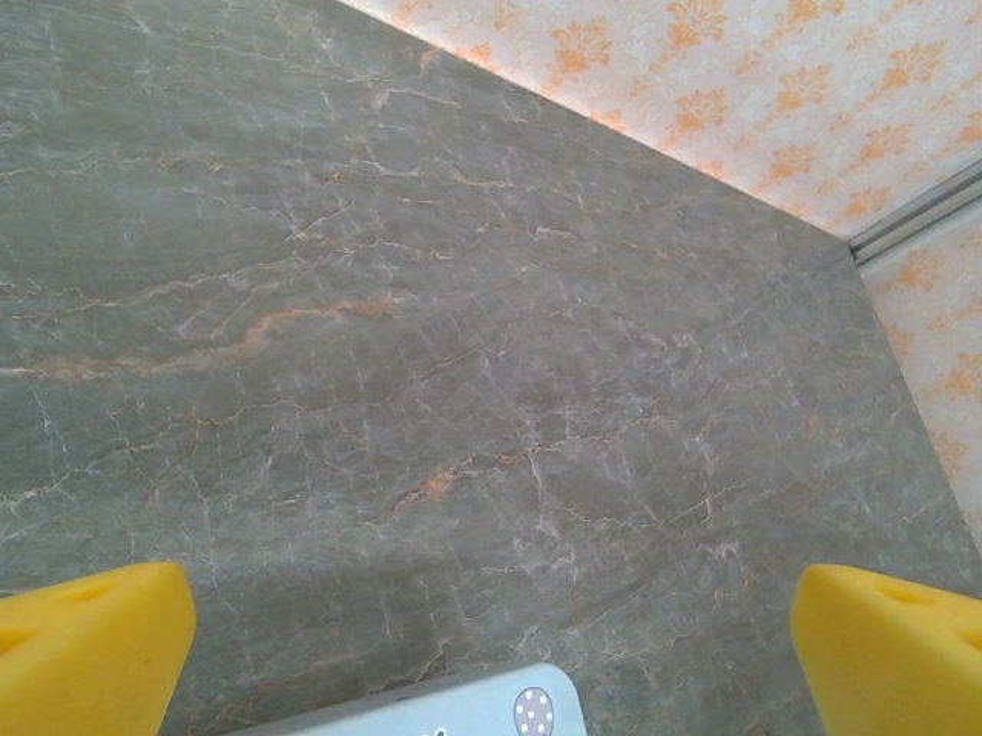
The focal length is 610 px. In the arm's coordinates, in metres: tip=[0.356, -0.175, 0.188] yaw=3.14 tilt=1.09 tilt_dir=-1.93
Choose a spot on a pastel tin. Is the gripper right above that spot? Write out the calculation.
Pastel tin: pixel (516, 712)
Spot straight below the gripper: (240, 667)
Gap right in the picture ≈ 0.072 m
Gap up in the picture ≈ -0.016 m
Picture right, in the arm's axes = (cos(yaw), sin(yaw)) = (cos(3.14), sin(3.14)) = (-1.000, 0.002)
Picture up, in the arm's axes = (-sin(yaw), cos(yaw)) = (-0.002, -1.000)
Move = gap right × picture right + gap up × picture up = 0.072 × (-1.000, 0.002) + (-0.016) × (-0.002, -1.000) = (-0.072, 0.016) m
Goal = tip + move = (0.356, -0.175) + (-0.072, 0.016) = (0.284, -0.159) m
Distance to move = √((-0.072)² + 0.016²) = 0.074 m
Lined up (within 0.02 m)? 0.074 ≥ 0.02, so no
